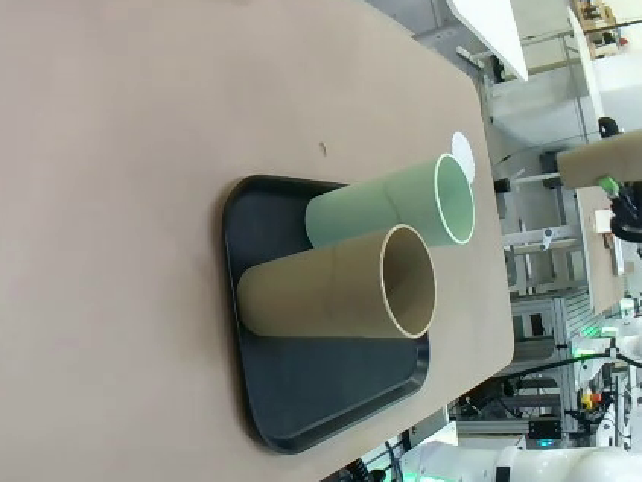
### If the image is read out row by row starting from the top, is the green cup at (x=426, y=196) reached before the tan cup at (x=365, y=285)?
Yes

### Going by the picture, should the green cup at (x=426, y=196) be shifted left or right to make it more off-centre?
Right

